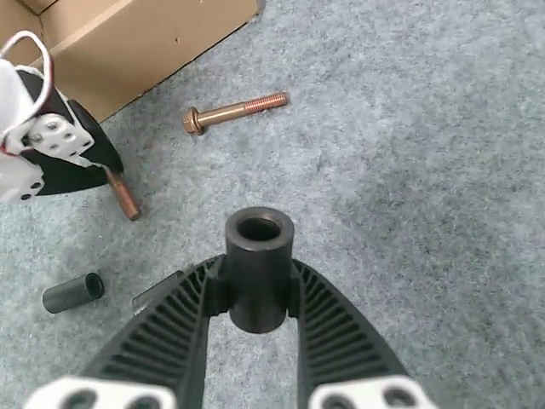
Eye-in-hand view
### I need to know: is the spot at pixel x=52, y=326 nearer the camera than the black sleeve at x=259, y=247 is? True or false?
false

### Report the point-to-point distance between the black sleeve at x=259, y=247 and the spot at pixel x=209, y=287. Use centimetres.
approximately 2 centimeters

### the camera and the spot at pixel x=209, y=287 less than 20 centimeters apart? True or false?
true

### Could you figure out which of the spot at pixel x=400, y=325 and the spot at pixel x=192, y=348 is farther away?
the spot at pixel x=400, y=325

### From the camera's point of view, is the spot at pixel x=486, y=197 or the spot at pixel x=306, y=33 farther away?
the spot at pixel x=306, y=33

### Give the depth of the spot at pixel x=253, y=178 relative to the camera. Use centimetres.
approximately 26 centimeters

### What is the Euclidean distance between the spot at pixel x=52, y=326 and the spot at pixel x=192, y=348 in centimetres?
approximately 23 centimeters

